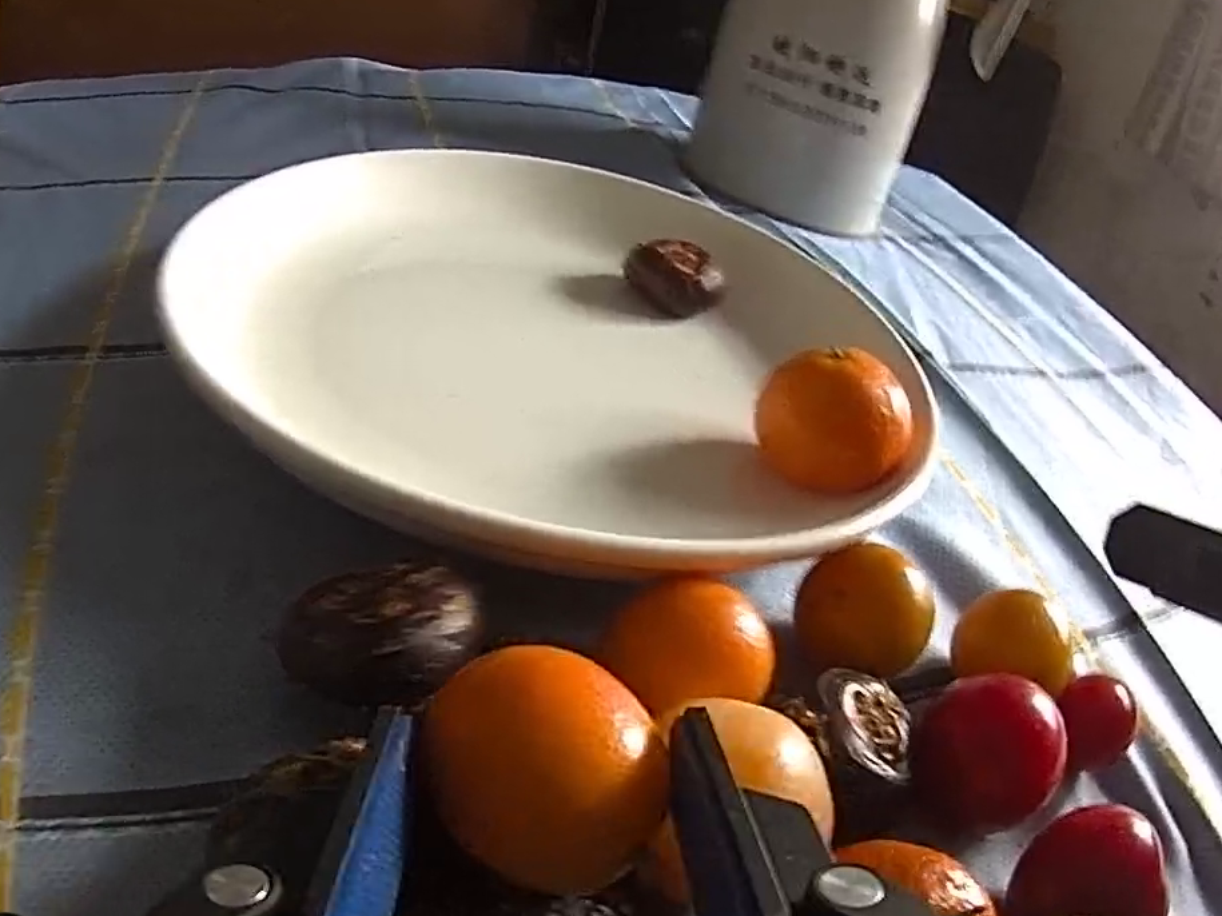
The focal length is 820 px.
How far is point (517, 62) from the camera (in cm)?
109.6
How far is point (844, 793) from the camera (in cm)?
15.6
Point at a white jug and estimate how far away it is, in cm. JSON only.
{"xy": [830, 34], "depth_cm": 39.5}
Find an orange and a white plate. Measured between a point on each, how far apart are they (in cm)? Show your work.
Orange: at (548, 775), depth ≈ 11.1 cm
White plate: at (429, 335), depth ≈ 27.5 cm
Difference across the image ≈ 10.8 cm
Depth difference = 27.5 - 11.1 = 16.4 cm
Distance = sqrt(difference across the image^2 + depth difference^2) = sqrt(10.8^2 + 16.4^2) = 19.6 cm
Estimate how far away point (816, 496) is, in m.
0.234
